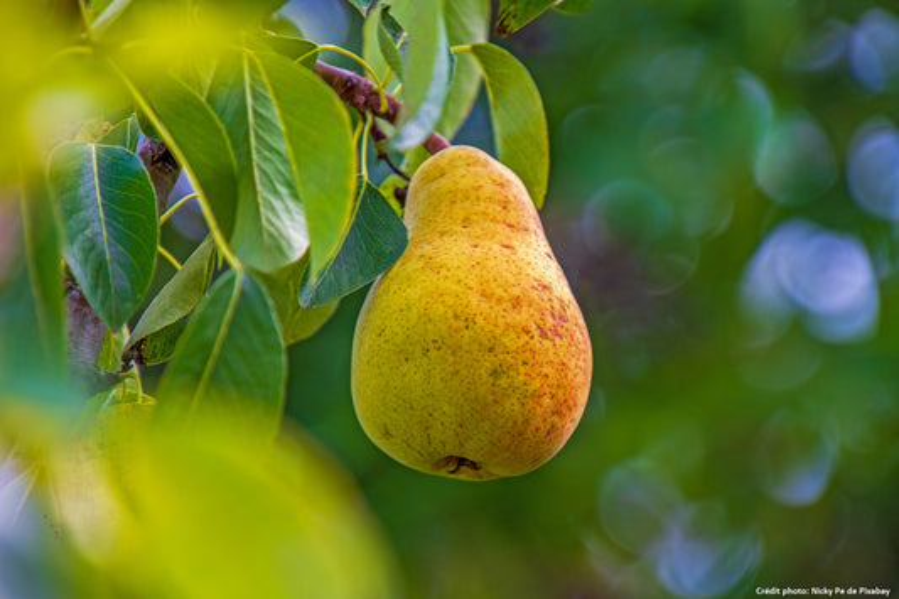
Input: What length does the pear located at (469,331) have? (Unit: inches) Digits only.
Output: 4.0
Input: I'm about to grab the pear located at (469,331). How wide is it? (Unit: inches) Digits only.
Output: 2.8
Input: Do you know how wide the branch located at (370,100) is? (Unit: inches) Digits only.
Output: 0.3
